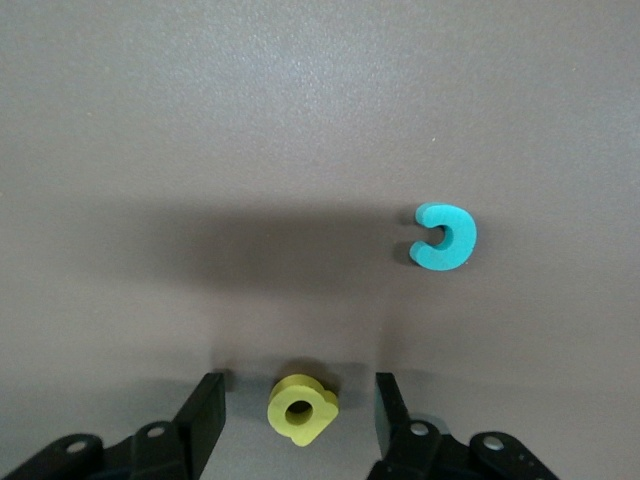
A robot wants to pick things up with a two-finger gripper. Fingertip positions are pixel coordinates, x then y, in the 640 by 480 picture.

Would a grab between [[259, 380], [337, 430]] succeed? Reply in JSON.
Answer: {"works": true}

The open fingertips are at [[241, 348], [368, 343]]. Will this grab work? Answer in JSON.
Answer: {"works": false, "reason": "misses"}

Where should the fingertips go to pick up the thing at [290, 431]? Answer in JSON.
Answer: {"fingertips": [[243, 405], [364, 404]]}

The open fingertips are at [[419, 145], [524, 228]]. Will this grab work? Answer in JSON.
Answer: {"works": false, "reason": "misses"}

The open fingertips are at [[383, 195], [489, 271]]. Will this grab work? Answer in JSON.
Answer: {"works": true}

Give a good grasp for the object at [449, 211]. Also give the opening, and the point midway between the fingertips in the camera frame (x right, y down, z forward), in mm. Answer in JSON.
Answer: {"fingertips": [[385, 228], [495, 241]], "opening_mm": 43, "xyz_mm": [44, -3, 145]}

